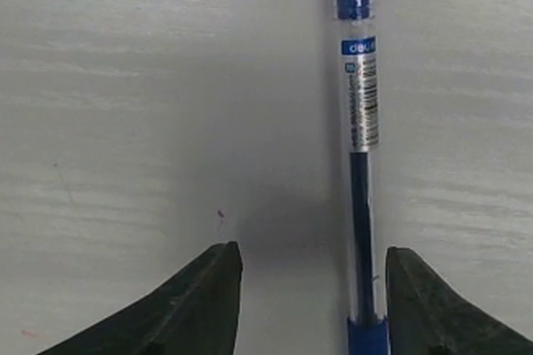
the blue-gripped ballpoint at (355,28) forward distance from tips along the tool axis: 0.03 m.
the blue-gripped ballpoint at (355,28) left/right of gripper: Right.
